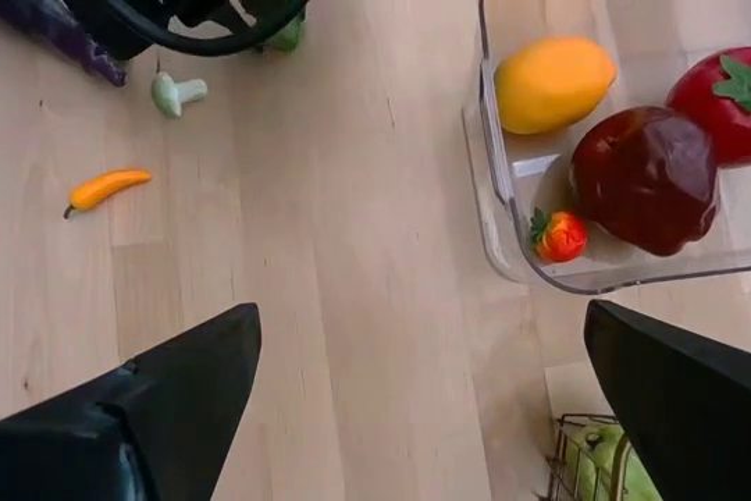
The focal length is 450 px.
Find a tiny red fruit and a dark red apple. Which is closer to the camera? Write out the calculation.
Tiny red fruit: pixel (558, 235), depth ≈ 27.9 cm
Dark red apple: pixel (645, 173), depth ≈ 23.9 cm
Depths: 23.9 < 27.9
Answer: dark red apple
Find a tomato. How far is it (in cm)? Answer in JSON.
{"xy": [750, 95], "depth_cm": 24.9}
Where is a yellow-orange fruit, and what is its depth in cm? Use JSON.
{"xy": [554, 81], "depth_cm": 26.6}
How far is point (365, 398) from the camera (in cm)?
29.8
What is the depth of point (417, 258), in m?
0.309
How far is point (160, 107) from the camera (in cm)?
31.1
